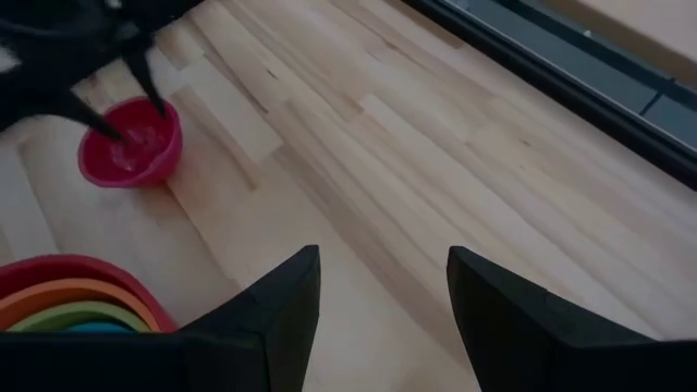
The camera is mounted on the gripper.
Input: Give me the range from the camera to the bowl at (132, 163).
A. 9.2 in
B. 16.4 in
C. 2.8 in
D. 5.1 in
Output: B. 16.4 in
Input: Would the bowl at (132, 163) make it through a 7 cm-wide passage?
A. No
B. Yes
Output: A. No
